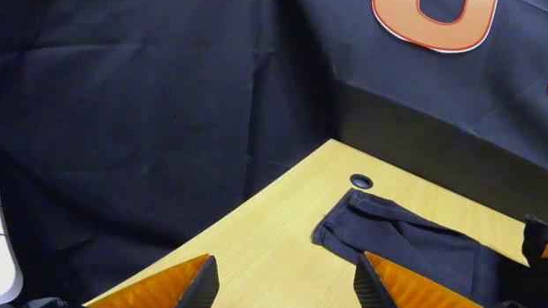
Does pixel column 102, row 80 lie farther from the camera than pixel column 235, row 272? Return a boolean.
true
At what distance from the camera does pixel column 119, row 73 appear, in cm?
I'd estimate 52.0 centimetres.
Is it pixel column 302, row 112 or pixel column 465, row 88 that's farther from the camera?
Pixel column 302, row 112 is more distant.
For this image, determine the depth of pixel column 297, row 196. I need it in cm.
Somewhere near 50.5 centimetres.
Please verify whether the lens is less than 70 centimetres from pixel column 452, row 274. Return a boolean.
true
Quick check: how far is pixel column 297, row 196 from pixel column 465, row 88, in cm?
My estimate is 43.9 centimetres.
